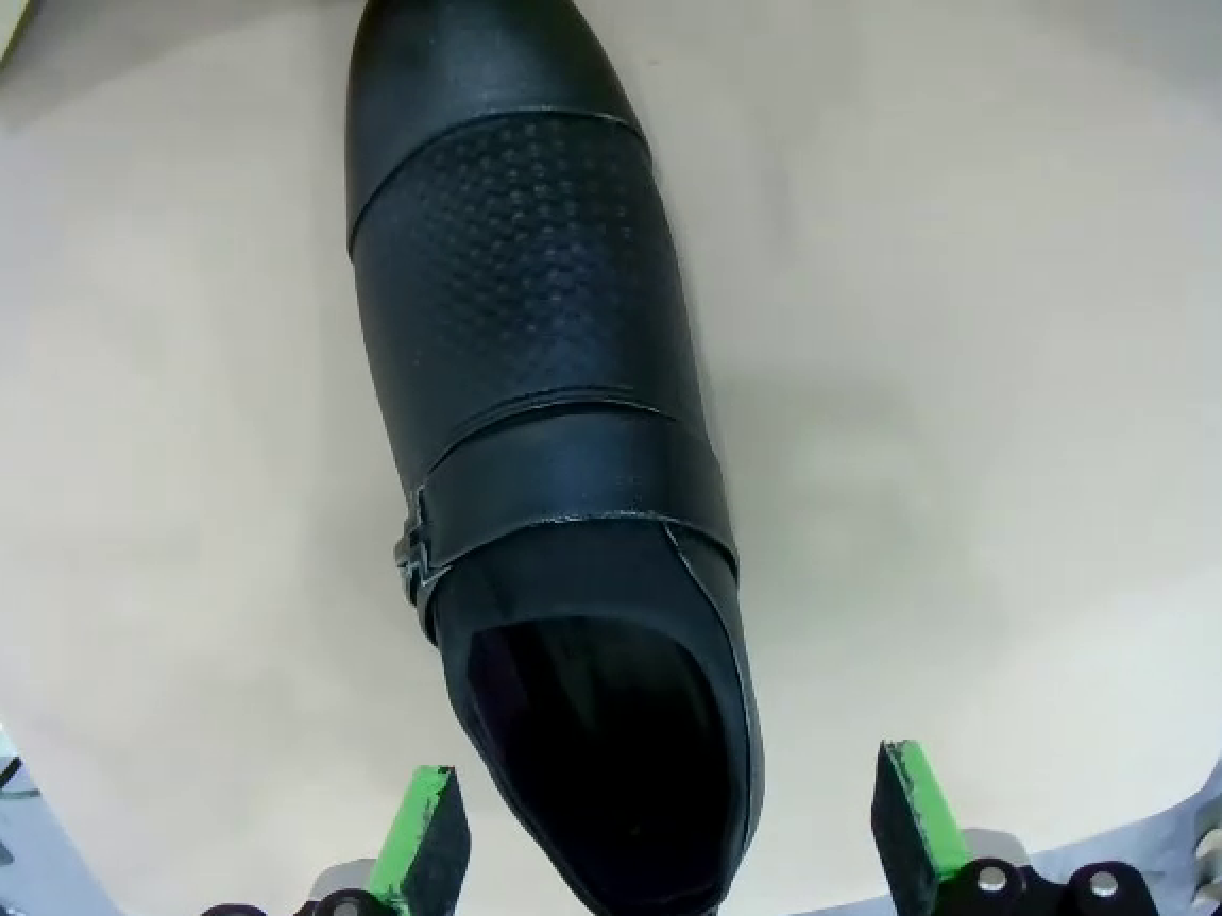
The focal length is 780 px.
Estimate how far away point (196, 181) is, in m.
0.208
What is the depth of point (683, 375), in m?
0.170
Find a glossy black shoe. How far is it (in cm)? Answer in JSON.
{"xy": [568, 551], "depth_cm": 14.5}
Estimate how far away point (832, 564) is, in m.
0.228
